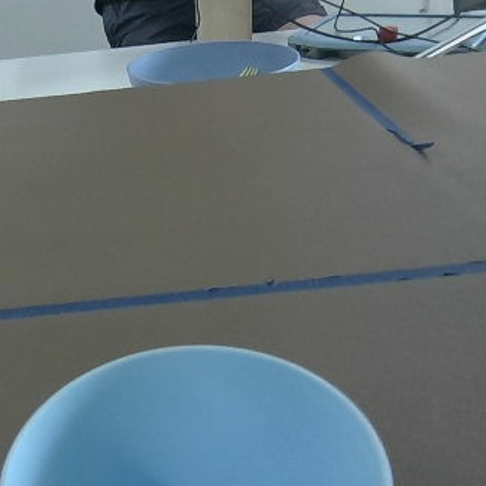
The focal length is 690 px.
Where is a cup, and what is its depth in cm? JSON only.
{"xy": [170, 433], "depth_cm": 18.7}
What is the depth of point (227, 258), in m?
0.378
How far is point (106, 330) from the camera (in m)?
0.328
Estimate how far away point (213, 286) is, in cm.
35.5
